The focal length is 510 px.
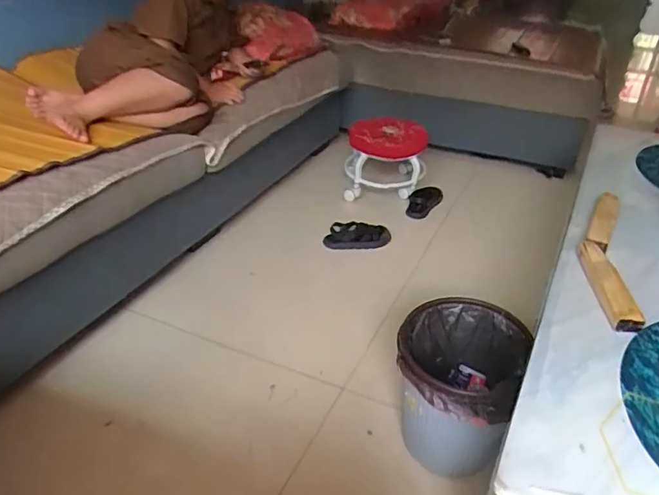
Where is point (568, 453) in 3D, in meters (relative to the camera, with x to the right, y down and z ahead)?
(0.277, 0.239, 0.573)

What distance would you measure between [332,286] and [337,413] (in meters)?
0.529

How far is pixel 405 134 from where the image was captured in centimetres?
181.0

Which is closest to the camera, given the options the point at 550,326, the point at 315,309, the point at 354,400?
the point at 550,326

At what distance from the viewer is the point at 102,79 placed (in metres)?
1.395

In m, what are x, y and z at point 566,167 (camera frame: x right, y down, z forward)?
(1.046, -0.352, 2.182)

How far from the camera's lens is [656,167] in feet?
4.131

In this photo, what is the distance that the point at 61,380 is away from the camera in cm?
128.1

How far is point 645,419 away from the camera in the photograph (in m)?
0.616

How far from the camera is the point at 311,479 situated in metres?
1.012

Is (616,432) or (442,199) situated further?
(442,199)

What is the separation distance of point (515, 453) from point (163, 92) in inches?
46.21

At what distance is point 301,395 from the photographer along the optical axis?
1.161 meters

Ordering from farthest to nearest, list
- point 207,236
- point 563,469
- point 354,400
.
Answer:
point 207,236, point 354,400, point 563,469

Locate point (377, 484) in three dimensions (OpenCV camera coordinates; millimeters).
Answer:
(94, 460, 989)

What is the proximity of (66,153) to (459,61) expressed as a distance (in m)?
1.539

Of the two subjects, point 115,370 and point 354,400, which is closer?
point 354,400

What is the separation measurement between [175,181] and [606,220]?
0.989 meters

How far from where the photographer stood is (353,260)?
5.434ft

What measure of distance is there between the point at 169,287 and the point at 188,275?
3.33 inches

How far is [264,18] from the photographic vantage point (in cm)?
172.8

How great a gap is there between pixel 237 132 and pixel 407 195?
68.4 cm

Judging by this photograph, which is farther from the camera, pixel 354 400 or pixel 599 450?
pixel 354 400
